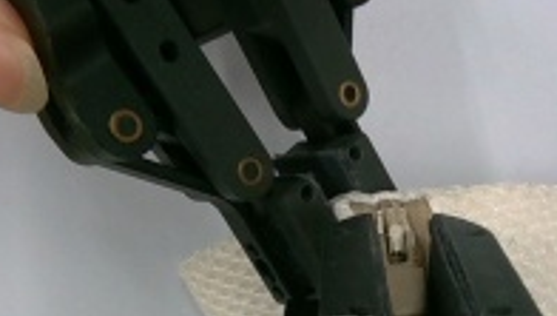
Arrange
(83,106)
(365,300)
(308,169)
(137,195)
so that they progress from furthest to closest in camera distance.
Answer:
(137,195) > (308,169) > (83,106) > (365,300)

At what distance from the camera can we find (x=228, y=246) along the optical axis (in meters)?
0.16

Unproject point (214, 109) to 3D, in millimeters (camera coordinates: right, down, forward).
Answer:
(-10, -8, 104)

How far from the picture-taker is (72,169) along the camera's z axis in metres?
0.18

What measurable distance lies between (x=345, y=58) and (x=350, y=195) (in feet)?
0.09

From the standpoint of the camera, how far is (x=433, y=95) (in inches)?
7.06

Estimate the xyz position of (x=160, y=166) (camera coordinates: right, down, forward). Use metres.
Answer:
(-0.020, 0.002, 0.108)

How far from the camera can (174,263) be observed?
6.72 inches

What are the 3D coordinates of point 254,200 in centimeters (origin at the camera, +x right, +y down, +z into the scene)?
(-0.4, 0.8, 11.5)

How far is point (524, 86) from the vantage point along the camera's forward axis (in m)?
0.18

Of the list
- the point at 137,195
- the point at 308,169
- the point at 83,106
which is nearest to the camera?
the point at 83,106

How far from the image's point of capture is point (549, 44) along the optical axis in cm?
18.1

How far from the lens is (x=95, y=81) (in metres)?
0.10

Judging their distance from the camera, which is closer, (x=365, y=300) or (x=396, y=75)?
(x=365, y=300)

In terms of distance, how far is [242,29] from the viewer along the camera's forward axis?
0.434 ft

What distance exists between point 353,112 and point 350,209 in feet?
0.07

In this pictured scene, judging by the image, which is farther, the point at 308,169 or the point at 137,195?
the point at 137,195

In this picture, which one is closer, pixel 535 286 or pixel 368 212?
pixel 368 212

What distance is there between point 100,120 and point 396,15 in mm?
118

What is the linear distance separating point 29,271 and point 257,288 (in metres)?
0.06

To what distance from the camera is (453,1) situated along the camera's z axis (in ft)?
0.62

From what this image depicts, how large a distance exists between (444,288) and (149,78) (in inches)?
2.17
